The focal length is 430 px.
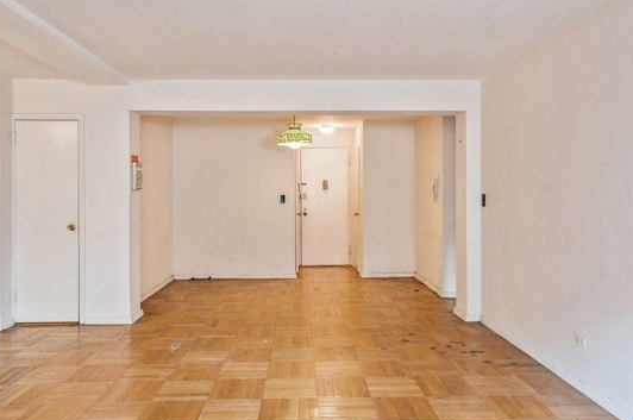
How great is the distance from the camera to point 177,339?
3.95 metres

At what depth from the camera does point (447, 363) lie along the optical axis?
339 centimetres

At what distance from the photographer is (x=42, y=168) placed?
437 cm

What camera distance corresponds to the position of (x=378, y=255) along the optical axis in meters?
6.58

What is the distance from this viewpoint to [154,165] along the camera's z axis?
5708mm

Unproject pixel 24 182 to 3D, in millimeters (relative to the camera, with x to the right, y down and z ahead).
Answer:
(-2962, -280, 4359)

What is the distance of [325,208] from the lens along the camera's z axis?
295 inches

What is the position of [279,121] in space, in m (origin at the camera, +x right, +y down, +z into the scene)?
(-0.57, -1.34, 6.52)

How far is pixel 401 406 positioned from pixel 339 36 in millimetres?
2522

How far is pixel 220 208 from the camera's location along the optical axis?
655 centimetres

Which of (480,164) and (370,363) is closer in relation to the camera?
(370,363)

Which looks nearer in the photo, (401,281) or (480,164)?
(480,164)

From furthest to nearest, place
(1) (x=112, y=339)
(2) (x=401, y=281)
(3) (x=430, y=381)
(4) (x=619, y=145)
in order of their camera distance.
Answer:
(2) (x=401, y=281) > (1) (x=112, y=339) > (3) (x=430, y=381) > (4) (x=619, y=145)

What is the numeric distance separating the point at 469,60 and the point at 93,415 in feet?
12.6

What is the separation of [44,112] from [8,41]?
58.4 inches

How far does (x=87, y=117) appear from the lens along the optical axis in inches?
171

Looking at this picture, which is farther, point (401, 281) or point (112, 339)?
point (401, 281)

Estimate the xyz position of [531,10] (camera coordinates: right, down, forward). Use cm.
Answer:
(135, -126, 268)

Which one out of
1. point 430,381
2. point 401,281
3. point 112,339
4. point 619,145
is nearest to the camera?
point 619,145

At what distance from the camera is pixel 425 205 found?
6132 mm

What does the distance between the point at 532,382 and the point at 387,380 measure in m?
1.00

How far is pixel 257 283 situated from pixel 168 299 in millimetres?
1312

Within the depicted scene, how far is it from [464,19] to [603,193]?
4.59 feet
